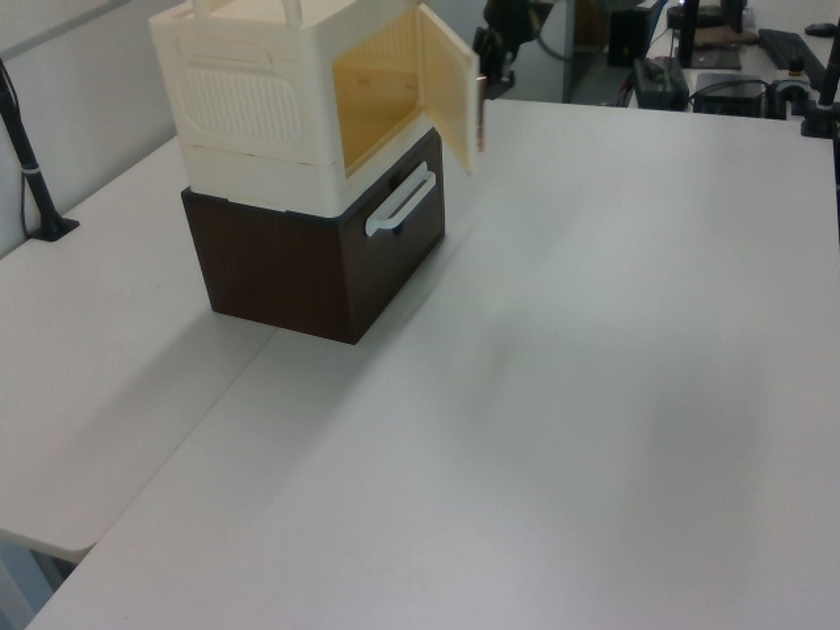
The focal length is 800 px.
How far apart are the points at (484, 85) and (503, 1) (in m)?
0.104
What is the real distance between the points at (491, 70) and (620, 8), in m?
0.215
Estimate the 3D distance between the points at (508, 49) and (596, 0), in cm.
16.2
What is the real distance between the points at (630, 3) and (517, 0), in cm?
16.6
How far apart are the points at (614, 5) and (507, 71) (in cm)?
18.1
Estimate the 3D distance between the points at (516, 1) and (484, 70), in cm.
10.0
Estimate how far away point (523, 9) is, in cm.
94.0
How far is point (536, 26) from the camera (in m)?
0.962
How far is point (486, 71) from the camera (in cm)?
102.1
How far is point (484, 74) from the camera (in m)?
1.018
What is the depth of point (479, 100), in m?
1.051
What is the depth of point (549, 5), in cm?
96.5
